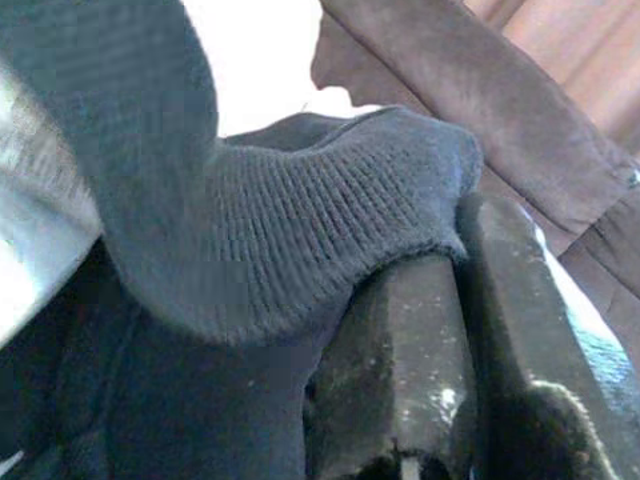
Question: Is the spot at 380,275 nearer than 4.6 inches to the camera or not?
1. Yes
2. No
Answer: 1

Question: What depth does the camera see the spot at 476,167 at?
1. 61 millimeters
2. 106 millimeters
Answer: 2

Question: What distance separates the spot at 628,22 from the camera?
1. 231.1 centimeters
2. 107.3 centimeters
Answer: 2

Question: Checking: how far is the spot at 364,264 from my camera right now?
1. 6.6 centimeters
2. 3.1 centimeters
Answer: 1

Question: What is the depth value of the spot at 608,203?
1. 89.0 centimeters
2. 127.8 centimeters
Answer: 1

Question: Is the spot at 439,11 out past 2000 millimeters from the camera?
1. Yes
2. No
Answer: 2

